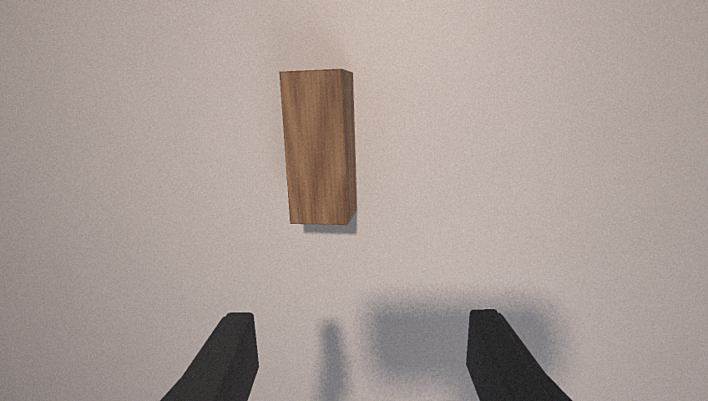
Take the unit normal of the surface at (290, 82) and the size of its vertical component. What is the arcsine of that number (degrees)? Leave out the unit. 90
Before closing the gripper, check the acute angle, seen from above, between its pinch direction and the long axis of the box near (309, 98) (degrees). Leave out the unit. 89
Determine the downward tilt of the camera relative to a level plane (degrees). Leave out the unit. 73
